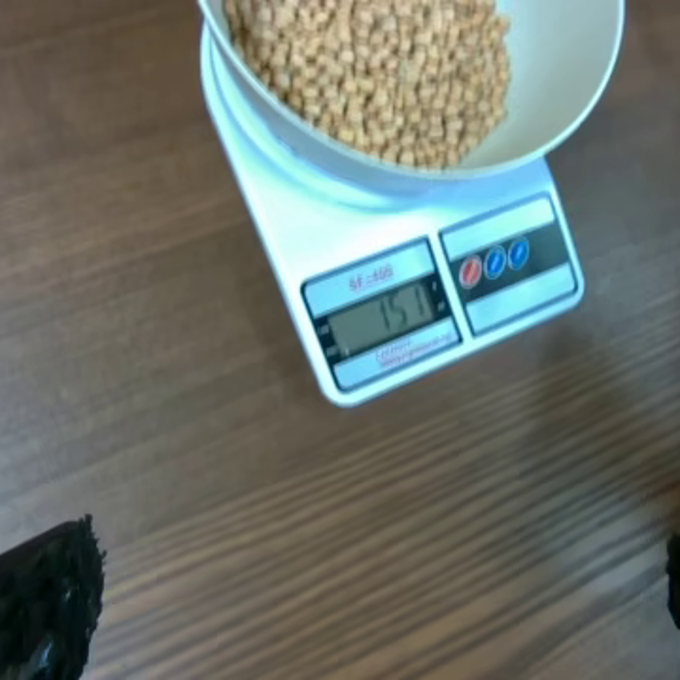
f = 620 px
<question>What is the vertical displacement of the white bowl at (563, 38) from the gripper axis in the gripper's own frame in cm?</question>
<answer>up: 7.4</answer>
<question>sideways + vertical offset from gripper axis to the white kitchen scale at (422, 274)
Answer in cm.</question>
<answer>right: 1.1, down: 2.9</answer>
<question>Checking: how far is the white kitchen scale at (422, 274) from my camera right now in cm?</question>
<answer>29.5</answer>
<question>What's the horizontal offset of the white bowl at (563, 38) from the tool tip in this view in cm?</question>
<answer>right: 7.1</answer>
